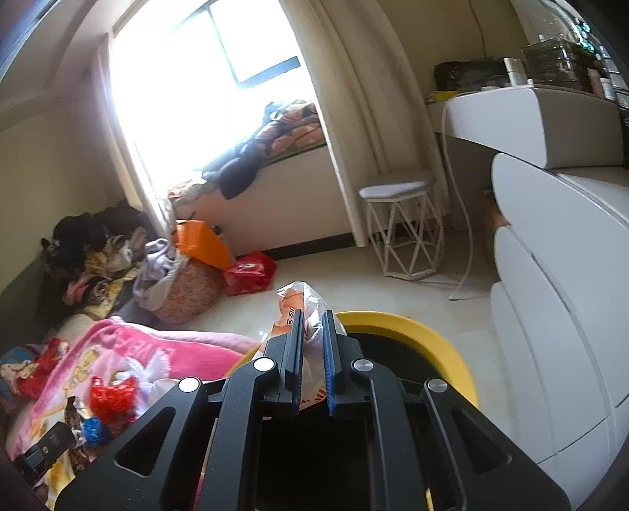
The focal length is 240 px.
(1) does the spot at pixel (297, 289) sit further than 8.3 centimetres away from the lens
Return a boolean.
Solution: True
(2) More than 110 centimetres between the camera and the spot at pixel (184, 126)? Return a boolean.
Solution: True
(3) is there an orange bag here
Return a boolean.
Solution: True
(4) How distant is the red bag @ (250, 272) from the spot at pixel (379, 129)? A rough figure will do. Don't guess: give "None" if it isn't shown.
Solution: 112 centimetres
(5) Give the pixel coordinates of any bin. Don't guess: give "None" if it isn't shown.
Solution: (432, 338)
